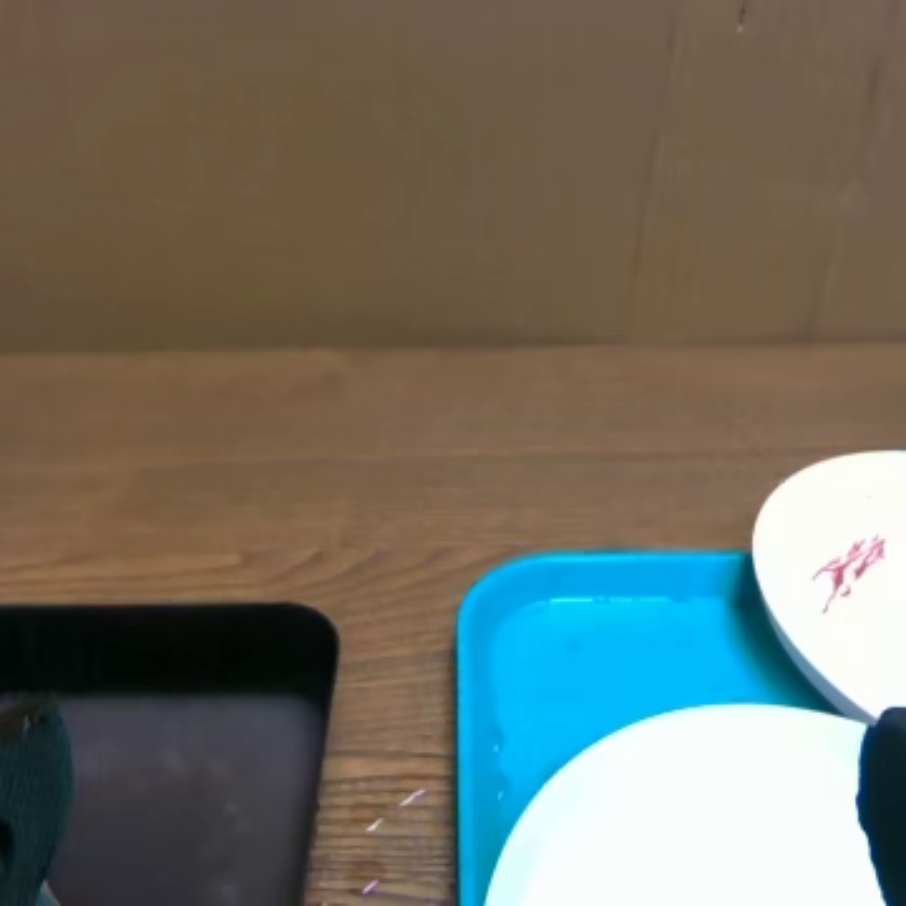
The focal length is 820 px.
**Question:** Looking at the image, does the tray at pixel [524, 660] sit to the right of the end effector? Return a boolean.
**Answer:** true

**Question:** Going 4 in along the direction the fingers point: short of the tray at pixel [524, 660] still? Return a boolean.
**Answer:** true

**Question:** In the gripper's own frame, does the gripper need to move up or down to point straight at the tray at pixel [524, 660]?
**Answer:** down

